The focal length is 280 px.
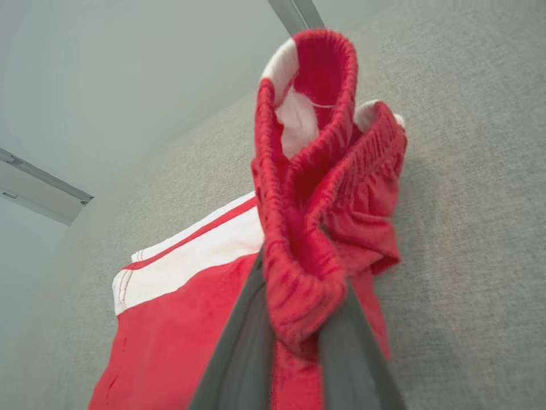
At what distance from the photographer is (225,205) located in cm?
26.2

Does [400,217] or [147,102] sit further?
[147,102]

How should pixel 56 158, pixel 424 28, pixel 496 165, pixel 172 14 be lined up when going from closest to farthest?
pixel 496 165
pixel 424 28
pixel 172 14
pixel 56 158

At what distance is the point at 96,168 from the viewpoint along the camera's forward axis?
34.85 inches

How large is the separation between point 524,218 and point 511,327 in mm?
50

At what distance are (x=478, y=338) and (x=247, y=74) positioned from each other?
2.019 feet

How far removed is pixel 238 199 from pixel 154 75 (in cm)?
51.5

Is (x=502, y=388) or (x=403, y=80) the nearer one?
(x=502, y=388)

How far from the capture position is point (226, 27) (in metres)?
0.533

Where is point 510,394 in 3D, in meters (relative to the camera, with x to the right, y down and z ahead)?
(0.093, 0.075, 0.102)

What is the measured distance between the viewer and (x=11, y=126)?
770 mm

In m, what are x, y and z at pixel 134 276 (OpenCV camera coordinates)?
(-0.145, 0.075, 0.298)

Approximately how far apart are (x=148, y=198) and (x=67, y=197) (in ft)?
2.581

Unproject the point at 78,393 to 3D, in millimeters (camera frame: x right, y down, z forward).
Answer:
(-189, 183, 272)

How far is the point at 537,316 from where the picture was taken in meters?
0.106

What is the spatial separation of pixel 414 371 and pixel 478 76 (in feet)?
0.587

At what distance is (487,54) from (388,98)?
0.067m

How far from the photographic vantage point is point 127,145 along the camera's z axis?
31.40 inches

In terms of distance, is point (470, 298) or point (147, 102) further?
point (147, 102)

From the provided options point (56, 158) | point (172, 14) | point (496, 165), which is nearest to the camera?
point (496, 165)

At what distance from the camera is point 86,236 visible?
0.460m

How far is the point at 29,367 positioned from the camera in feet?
1.218

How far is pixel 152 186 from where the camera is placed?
0.399 m
